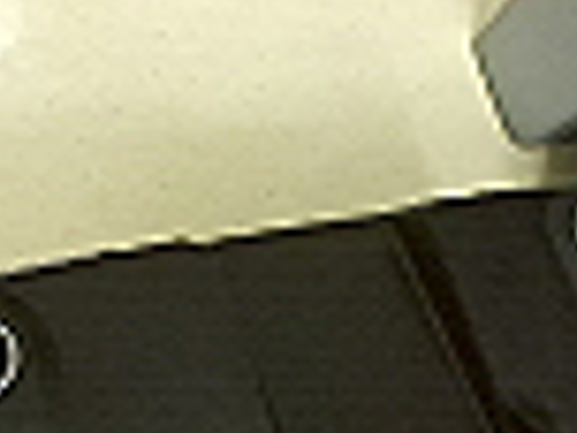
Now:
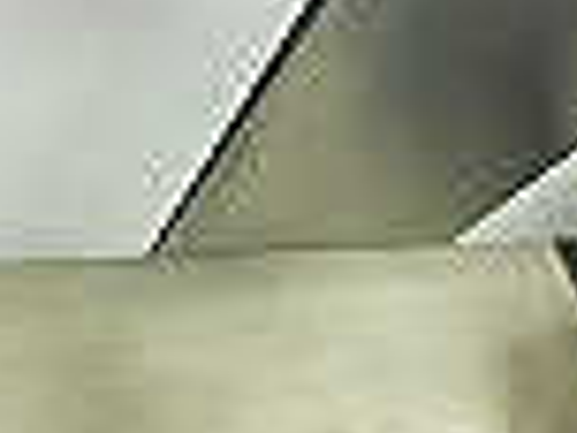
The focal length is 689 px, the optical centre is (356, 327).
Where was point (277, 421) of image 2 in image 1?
[344, 161]
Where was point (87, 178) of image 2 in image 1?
out of view
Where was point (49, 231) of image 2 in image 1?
out of view
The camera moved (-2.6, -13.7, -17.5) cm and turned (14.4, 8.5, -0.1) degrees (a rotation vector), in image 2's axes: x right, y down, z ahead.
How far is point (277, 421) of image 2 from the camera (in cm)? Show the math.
Same point in image 1: (344, 161)
Lens distortion: small
With the camera's turn undone = (344, 161) rotated by (-14.4, -8.5, 0.1) degrees = (242, 336)
Disparity in y = 336 - 421 = -85 px
Pixels from centre = 336 - 327 = 9 px
Depth = (focal length · move down - pixels from centre · move ahead) / disparity = (689 · (-13.7) - 9 · (-17.5)) / (-85) = (-9439.3 - (-157.5)) / (-85) = -9281.8 / (-85) = 109.2 cm
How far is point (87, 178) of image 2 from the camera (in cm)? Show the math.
Same point in image 1: out of view, so can't triangulate
Depth by eye ≈ 76.3 cm
